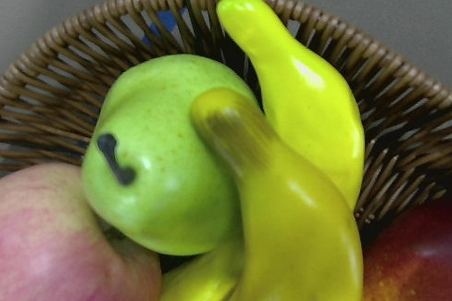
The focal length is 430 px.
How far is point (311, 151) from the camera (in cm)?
14.6
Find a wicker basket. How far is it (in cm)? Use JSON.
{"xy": [433, 145], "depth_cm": 17.3}
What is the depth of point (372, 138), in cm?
18.9
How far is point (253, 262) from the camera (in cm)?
12.9
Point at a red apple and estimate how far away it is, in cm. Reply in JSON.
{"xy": [38, 262], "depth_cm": 13.8}
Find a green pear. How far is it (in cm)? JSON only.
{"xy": [155, 182], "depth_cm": 11.8}
